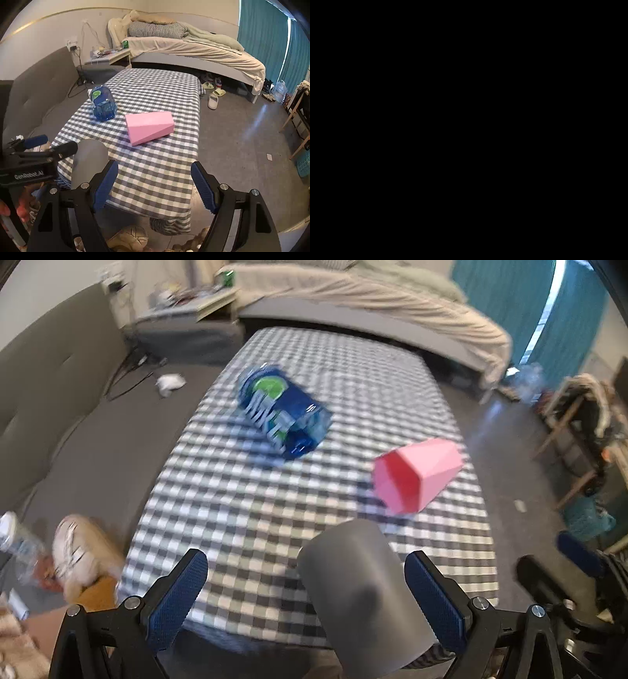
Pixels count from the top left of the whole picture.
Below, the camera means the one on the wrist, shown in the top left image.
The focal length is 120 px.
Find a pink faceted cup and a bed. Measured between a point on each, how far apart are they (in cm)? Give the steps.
Pink faceted cup: pixel (150, 126), depth ≈ 23.4 cm
Bed: pixel (193, 50), depth ≈ 113.5 cm
Difference across the image ≈ 105.1 cm
Depth difference = 113.5 - 23.4 = 90.1 cm
Distance = √(difference across the image² + depth difference²) = √(105.1² + 90.1²) = 138.4 cm
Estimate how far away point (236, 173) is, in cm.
68.3
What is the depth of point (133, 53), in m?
1.339
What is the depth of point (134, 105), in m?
0.360
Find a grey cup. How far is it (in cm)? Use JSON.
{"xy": [88, 160], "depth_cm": 17.2}
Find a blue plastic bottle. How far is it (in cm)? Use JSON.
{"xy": [102, 103], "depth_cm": 27.9}
